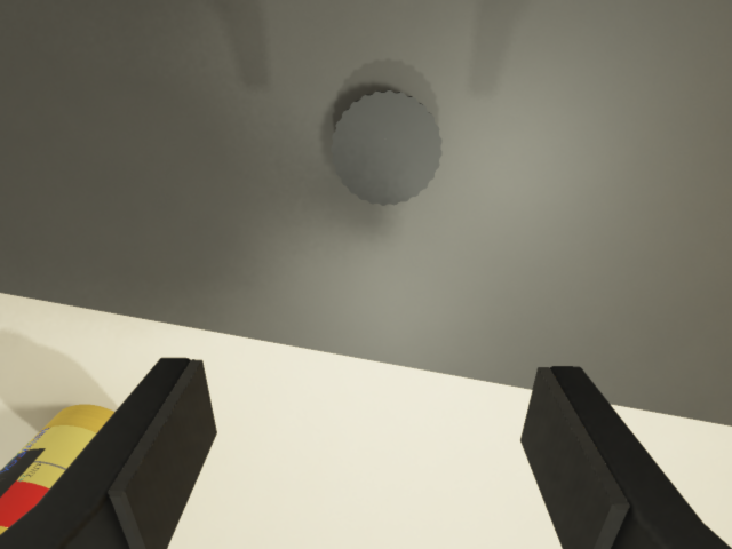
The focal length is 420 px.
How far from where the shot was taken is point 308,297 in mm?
185

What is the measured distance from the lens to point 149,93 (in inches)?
6.00

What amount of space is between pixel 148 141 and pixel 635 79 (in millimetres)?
178

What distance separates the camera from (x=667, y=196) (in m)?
0.160

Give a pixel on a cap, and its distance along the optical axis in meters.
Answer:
(387, 148), 0.142 meters

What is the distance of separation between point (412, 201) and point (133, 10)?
117 millimetres

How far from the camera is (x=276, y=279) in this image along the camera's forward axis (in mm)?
182

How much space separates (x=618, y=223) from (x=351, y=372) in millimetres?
132

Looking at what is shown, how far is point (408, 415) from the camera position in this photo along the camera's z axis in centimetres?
21.1

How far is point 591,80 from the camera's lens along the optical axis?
0.145m

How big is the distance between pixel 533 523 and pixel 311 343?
0.562 feet

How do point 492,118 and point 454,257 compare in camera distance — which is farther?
point 454,257

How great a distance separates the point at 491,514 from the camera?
0.239m

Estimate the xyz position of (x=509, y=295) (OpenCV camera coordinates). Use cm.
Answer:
(6.2, 0.9, 18.0)

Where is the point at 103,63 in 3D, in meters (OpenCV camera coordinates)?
(-0.094, -0.075, 0.149)

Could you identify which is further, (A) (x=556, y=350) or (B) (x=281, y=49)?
(A) (x=556, y=350)

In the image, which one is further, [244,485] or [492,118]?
[244,485]

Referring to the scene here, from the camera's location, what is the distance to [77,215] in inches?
6.82
